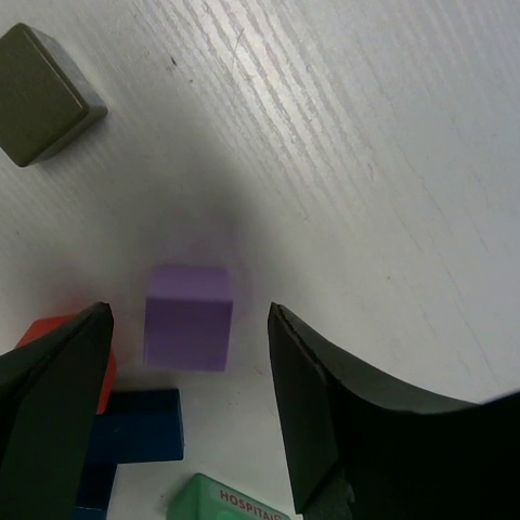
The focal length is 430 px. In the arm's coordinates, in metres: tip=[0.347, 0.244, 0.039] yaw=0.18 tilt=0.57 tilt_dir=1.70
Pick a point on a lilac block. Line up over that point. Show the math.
Lilac block: at (189, 298)
Spot straight below the gripper: (189, 313)
Offset right in the picture: about 0.000 m
Offset up in the picture: about 0.007 m
Picture right, in the arm's axes = (cos(yaw), sin(yaw)) = (cos(0.18), sin(0.18)) = (0.984, 0.179)
Picture up, in the arm's axes = (-sin(yaw), cos(yaw)) = (-0.179, 0.984)
Move = offset right * picture right + offset up * picture up = 0.000 * (0.984, 0.179) + 0.007 * (-0.179, 0.984) = (-0.001, 0.007) m
Target = tip + move = (0.347, 0.244) + (-0.001, 0.007) = (0.346, 0.251) m
Distance to move = sqrt((-0.001)^2 + 0.007^2) = 0.007 m
Lined up before moving (within 0.02 m)? 0.007 < 0.02, so yes
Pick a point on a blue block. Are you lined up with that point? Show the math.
Blue block: at (140, 425)
Spot straight below the gripper: (189, 313)
Offset right in the picture: about -0.021 m
Offset up in the picture: about -0.058 m
Picture right, in the arm's axes = (cos(yaw), sin(yaw)) = (cos(0.18), sin(0.18)) = (0.984, 0.179)
Picture up, in the arm's axes = (-sin(yaw), cos(yaw)) = (-0.179, 0.984)
Move = offset right * picture right + offset up * picture up = -0.021 * (0.984, 0.179) + (-0.058) * (-0.179, 0.984) = (-0.010, -0.061) m
Target = tip + move = (0.347, 0.244) + (-0.010, -0.061) = (0.337, 0.183) m
Distance to move = sqrt((-0.010)^2 + (-0.061)^2) = 0.062 m
Lined up (within 0.02 m)? 0.062 >= 0.02, so no
